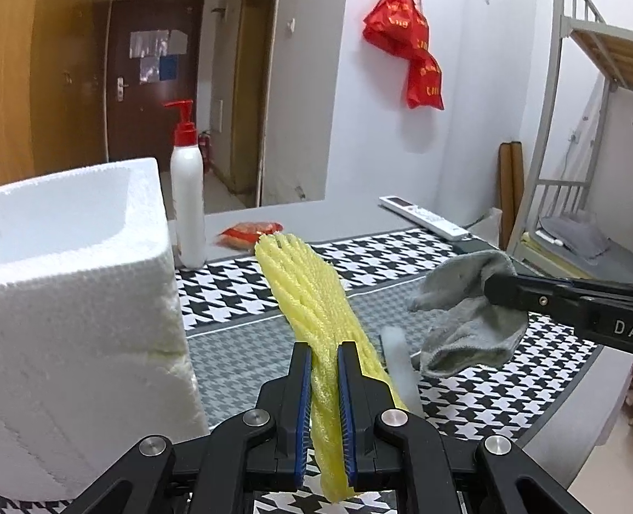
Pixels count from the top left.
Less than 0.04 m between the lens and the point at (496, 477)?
no
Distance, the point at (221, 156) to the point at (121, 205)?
roughly 3.14 m
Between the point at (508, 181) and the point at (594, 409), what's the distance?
roughly 2.23 m
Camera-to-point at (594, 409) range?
roughly 0.22 m
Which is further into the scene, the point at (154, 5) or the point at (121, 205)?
the point at (154, 5)
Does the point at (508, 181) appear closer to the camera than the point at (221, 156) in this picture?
yes
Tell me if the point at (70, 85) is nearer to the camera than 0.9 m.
no
